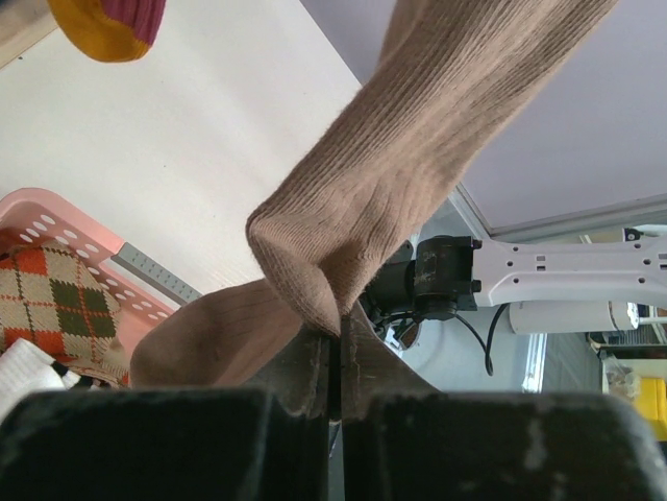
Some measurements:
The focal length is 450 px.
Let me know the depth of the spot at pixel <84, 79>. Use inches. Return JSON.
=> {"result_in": 14.6}
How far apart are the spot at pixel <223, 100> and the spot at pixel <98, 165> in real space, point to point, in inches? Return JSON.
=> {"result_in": 6.0}
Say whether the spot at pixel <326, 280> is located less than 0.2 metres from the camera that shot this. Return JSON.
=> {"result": true}
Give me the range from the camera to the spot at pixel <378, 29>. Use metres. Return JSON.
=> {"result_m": 0.640}
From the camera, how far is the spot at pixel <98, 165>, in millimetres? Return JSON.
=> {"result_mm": 368}
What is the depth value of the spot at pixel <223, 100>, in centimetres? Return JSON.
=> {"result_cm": 46.8}
